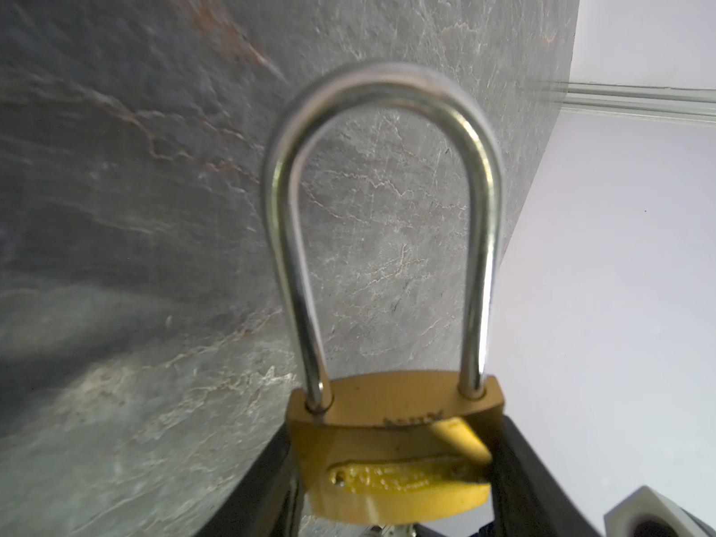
Along the optical axis, what's the offset from the shackle seen at <381, 223> to pixel <696, 331> (centimetres)?
Answer: around 24.0 cm
Can you measure pixel <698, 428> to the shackle seen at <381, 223> (centimetres)?
Answer: around 59.8 cm
distance camera pixel <698, 428>
I need it in centimetres.
Answer: around 40.0 cm
